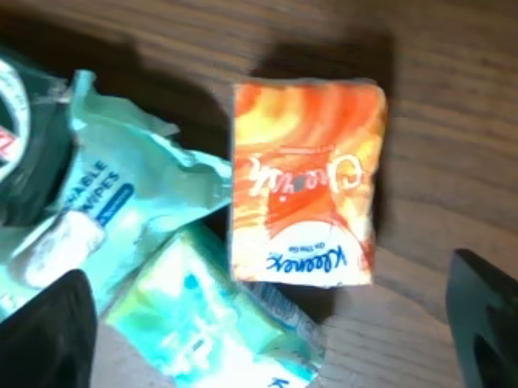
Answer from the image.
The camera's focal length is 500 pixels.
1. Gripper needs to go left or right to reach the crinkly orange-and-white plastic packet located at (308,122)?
Hmm, right.
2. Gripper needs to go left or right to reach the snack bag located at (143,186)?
Hmm, left.
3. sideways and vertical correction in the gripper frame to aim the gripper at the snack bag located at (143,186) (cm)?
Go 4.1 centimetres left and 2.4 centimetres down.
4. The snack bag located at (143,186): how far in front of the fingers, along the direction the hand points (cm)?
That'd be 8.1 centimetres.
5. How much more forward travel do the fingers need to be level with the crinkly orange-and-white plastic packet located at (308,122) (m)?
Roughly 0.083 metres.
